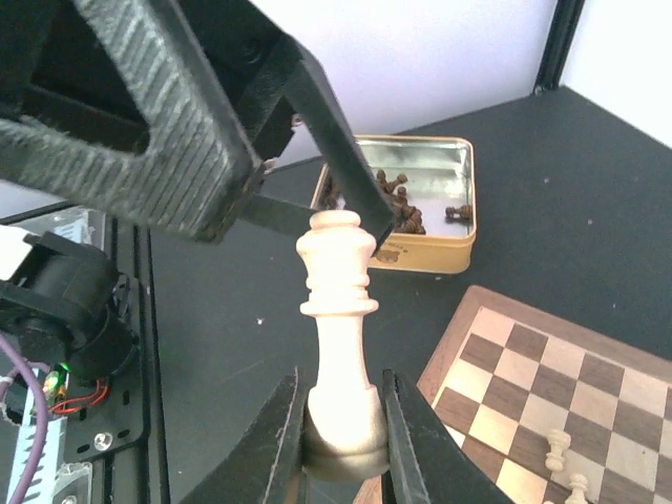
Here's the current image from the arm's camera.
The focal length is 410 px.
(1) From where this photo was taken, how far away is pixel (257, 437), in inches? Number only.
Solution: 2.5
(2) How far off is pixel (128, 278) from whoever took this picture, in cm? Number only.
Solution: 47.4
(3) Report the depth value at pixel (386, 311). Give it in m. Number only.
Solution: 0.433
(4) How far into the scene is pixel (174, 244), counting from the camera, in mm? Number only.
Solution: 537
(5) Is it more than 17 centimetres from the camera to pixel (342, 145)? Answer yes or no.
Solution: no
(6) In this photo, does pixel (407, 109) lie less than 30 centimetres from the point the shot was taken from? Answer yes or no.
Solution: no
